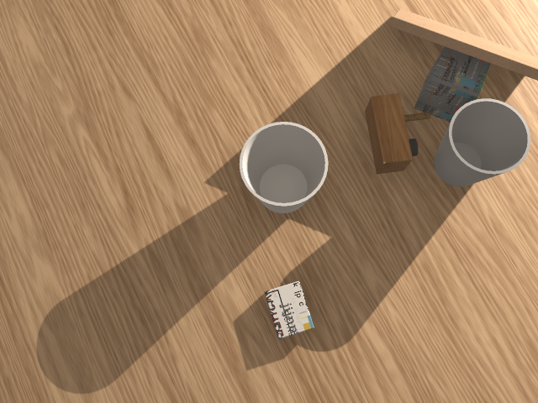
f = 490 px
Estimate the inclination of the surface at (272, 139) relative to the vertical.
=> roughly 9 degrees
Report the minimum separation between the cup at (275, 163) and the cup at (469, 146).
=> roughly 124 mm
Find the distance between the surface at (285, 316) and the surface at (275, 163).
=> roughly 175 mm
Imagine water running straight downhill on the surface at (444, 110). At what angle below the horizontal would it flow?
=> roughly 90 degrees
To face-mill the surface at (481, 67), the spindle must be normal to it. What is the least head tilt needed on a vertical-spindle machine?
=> roughly 0 degrees
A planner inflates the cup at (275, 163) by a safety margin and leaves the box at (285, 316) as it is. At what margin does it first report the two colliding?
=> roughly 77 mm
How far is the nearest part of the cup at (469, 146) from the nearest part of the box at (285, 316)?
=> roughly 202 mm
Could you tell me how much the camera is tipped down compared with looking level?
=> roughly 76 degrees
